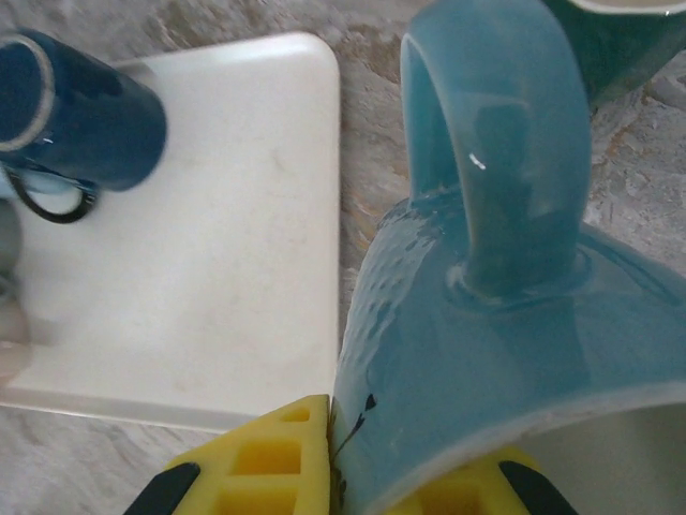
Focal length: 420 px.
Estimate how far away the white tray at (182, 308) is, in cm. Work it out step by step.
Real span ≈ 27.6 cm
Edge pixels: (163, 423), (202, 49)
Span in the image = √((202 - 163)² + (423 - 49)²) = 376 px
Depth = focal length × real span / span in the image = 420 × 27.6 / 376 = 30.8 cm
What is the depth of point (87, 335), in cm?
33.0
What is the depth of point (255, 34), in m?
0.304
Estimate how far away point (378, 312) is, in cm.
8.2
